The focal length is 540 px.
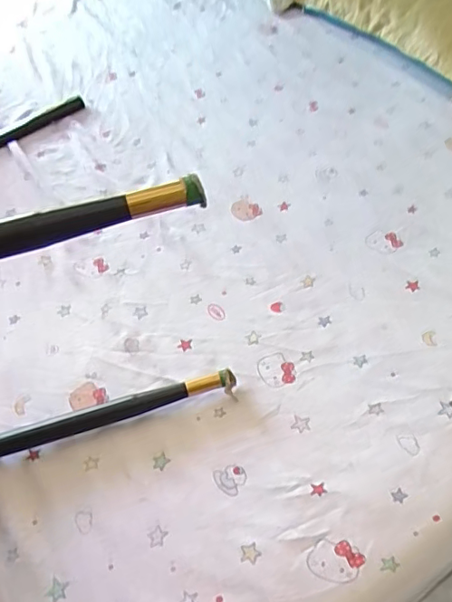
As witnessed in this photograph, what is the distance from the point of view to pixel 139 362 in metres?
0.78

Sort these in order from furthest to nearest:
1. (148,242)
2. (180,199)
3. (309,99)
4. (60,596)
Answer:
(309,99)
(148,242)
(60,596)
(180,199)

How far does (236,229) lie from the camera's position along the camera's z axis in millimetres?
917

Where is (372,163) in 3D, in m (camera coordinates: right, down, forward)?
(0.264, -0.247, 0.955)

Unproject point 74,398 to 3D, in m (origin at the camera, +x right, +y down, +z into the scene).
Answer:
(-0.209, 0.135, 0.758)

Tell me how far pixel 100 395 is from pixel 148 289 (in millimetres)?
185

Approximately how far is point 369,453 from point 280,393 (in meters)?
0.14

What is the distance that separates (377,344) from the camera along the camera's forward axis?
29.39 inches

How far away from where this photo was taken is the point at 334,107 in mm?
1067

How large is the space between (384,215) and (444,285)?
16.1 cm

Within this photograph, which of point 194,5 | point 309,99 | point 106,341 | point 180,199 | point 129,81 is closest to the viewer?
point 180,199

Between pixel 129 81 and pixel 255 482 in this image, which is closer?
pixel 255 482

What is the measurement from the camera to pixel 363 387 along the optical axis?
0.71 m

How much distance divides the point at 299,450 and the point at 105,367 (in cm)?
30.0

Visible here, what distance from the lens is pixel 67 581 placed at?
2.040ft

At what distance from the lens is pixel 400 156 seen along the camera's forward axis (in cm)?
95.8

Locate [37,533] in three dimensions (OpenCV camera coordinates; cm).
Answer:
(-22.4, 27.8, 65.6)

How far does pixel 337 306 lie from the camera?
31.51 inches

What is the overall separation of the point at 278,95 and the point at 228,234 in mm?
393

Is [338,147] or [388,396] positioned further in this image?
[338,147]

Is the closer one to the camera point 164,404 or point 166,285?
point 164,404

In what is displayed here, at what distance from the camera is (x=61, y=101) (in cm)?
117.2

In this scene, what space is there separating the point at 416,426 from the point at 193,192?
17.04 inches
